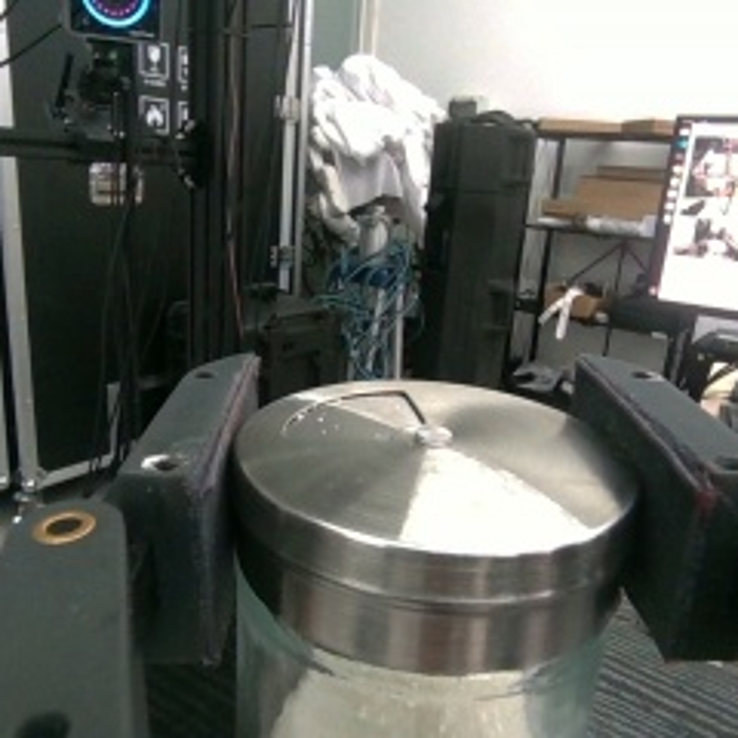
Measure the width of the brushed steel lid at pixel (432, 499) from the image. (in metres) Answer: 0.044 m.
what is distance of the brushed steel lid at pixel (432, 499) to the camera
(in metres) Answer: 0.074 m.
